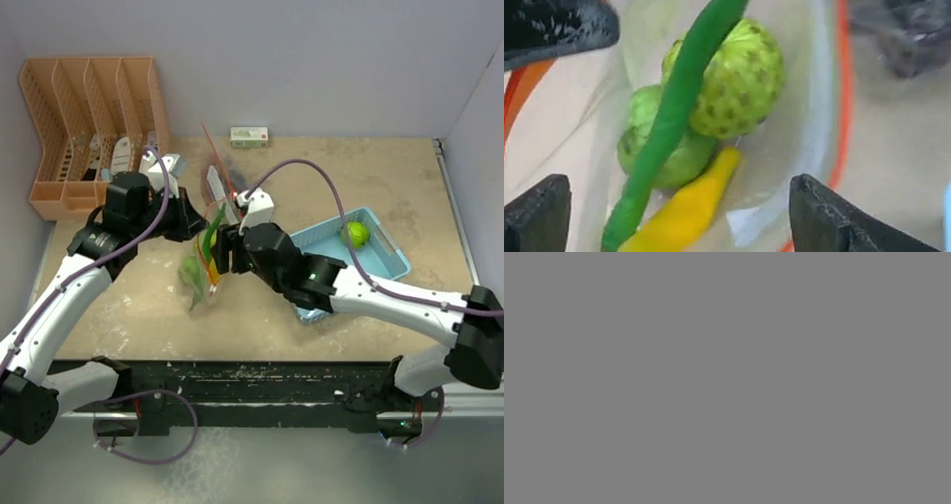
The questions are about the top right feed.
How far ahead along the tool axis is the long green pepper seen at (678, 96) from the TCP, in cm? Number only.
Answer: 11
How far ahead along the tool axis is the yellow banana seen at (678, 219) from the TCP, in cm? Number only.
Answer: 7
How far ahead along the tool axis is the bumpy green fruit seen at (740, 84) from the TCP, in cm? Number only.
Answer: 13
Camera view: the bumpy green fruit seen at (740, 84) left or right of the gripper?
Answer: right
